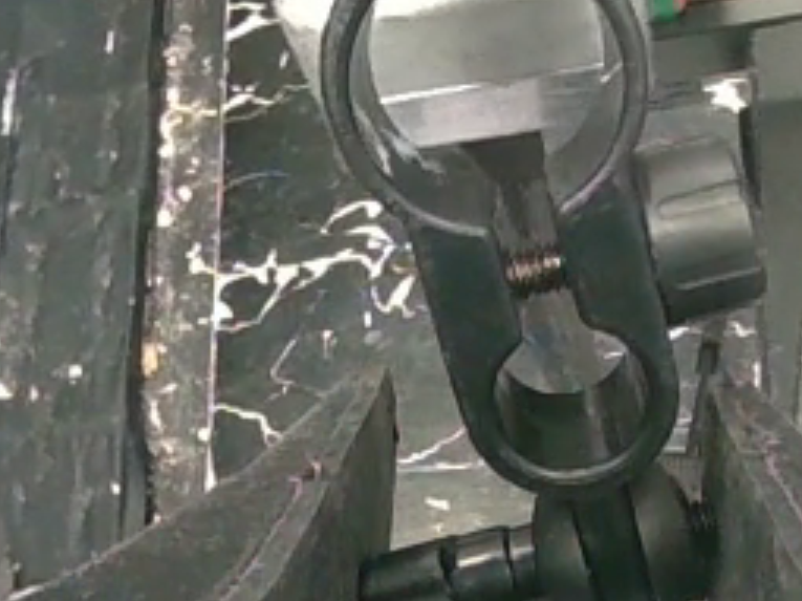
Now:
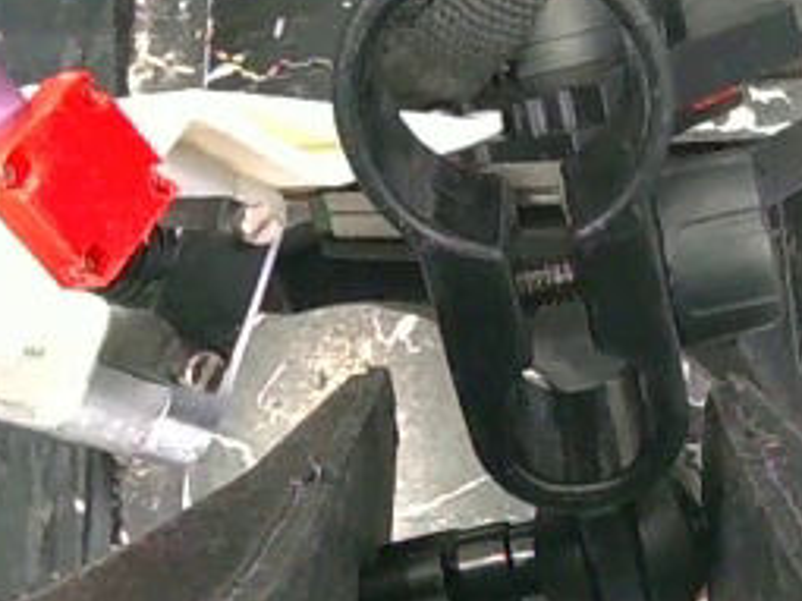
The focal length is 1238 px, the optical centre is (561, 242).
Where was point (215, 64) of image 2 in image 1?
[230, 96]
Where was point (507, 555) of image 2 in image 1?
on the gripper
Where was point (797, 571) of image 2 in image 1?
on the gripper
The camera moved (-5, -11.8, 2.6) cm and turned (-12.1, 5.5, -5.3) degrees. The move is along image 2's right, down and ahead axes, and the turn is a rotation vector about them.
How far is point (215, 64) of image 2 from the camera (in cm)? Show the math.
Same point in image 1: (230, 96)
Lens distortion: small
With the camera's turn undone = (230, 96) rotated by (12.1, -5.5, 5.3) degrees = (106, -228)
Disparity in y = -228 - 64 = -292 px
Pixels from centre = -228 - 242 = -470 px
Depth = (focal length · move down - pixels from centre · move ahead) / disparity = (1238 · (-11.8) - (-470) · 2.6) / (-292) = (-14608.4 - (-1222)) / (-292) = -13386.4 / (-292) = 45.8 cm
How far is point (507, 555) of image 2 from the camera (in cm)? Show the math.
Same point in image 1: it moves with the camera, so can't triangulate
Depth ≈ 12.1 cm
